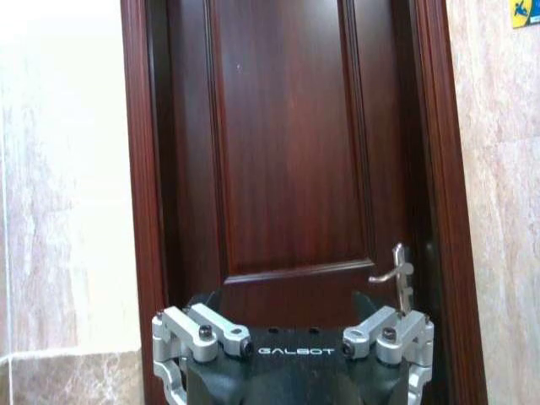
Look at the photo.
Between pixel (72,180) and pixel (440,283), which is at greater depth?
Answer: Pixel (72,180)
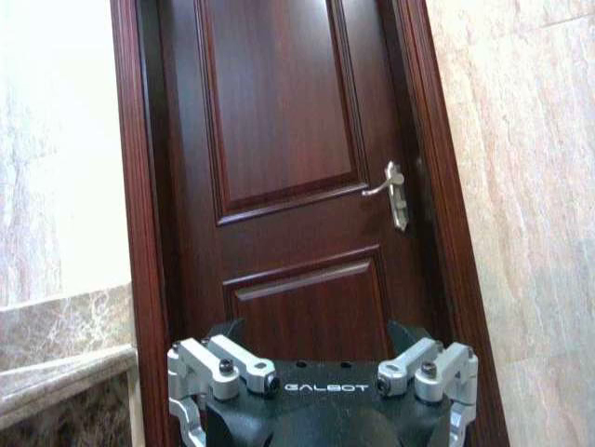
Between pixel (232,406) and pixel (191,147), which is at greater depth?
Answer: Pixel (191,147)
